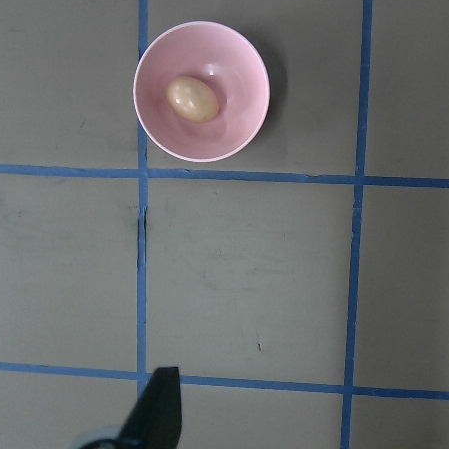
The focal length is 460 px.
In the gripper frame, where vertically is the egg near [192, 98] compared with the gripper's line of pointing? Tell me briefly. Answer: Looks like 0.140 metres up.
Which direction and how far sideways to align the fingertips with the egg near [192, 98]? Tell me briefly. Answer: Approximately 0.108 metres to the left.
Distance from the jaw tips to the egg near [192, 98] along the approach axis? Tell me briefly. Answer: 0.342 metres or so.
